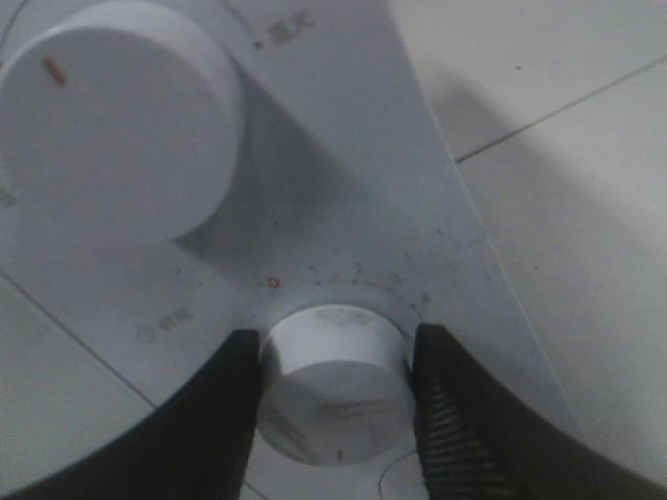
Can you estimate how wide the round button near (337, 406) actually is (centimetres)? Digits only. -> 3.1
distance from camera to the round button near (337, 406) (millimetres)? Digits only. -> 111
